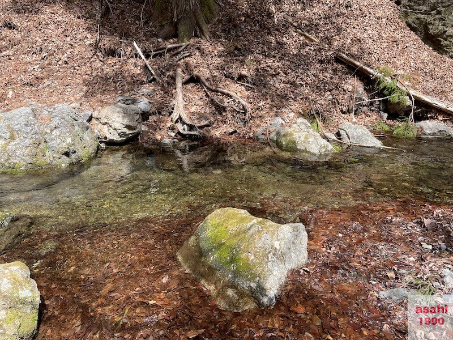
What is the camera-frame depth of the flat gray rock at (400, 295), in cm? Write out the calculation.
Edges: (378, 294), (416, 294)
True size across the line of sight ≈ 37.5 cm
Size in pixels = 416 − 378 = 38 px
Focal length ≈ 280 px
Depth = focal length × true size ÷ size in pixels = 280 × 37.5 ÷ 38 = 276.3 cm
